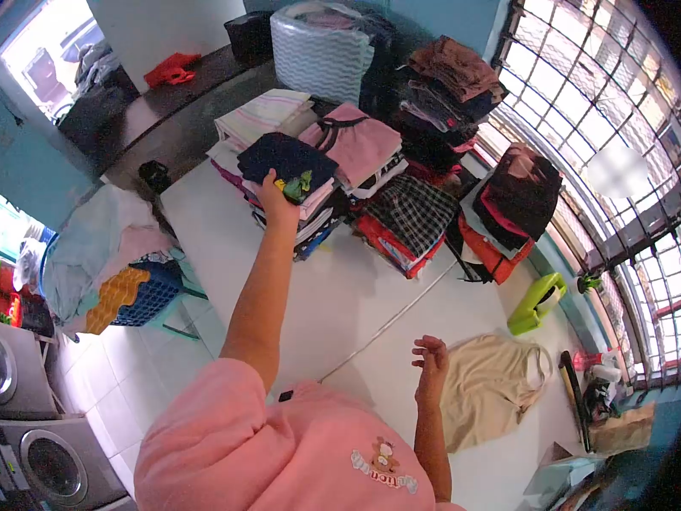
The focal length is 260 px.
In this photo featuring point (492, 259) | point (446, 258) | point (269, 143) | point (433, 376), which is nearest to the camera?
point (433, 376)

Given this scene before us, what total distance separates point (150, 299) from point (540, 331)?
4.014 ft

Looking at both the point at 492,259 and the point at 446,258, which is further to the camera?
the point at 446,258

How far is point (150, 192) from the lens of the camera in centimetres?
66.9

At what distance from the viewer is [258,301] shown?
0.370 meters

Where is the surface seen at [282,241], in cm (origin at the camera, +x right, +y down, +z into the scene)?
(-9.1, -2.3, 40.5)

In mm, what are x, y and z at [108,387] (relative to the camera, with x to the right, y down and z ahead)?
(-1460, 862, 1000)

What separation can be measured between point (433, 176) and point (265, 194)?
0.492 m

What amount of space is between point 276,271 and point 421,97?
50.1 centimetres

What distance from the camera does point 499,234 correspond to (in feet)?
1.629

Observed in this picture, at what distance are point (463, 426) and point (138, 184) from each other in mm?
1185

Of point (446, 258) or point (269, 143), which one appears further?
point (446, 258)

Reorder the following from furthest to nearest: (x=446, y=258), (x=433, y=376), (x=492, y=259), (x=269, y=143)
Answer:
1. (x=446, y=258)
2. (x=492, y=259)
3. (x=269, y=143)
4. (x=433, y=376)

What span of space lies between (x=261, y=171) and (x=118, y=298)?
0.570 meters

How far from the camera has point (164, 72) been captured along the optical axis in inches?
25.62

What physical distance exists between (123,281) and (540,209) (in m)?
1.005

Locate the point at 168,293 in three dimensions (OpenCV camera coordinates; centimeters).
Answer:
(-63.2, 14.1, 80.5)

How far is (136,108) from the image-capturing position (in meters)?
0.598

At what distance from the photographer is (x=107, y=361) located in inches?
41.75

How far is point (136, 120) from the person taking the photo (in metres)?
0.597

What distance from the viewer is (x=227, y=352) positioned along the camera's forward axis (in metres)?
0.321

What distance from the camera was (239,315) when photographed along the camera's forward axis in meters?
0.354
